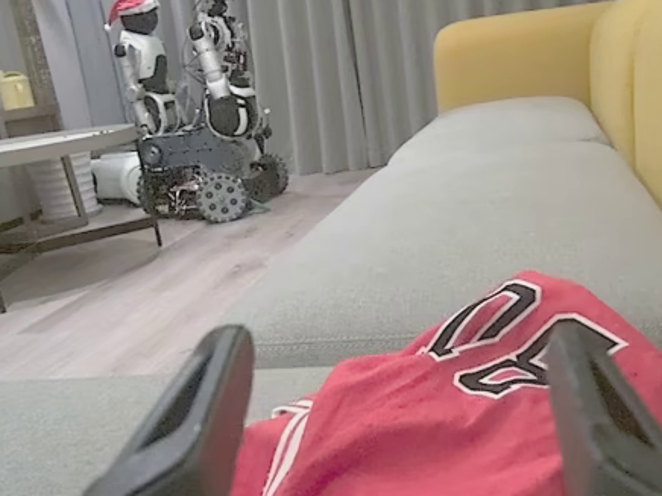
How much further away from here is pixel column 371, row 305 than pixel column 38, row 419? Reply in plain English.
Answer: Looks like 0.22 metres.
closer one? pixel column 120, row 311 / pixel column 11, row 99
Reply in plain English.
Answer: Pixel column 120, row 311, I think.
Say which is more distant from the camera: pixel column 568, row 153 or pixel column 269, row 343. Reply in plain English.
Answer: It's pixel column 568, row 153.
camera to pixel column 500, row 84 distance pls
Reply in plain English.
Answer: I'd say 2.91 metres.
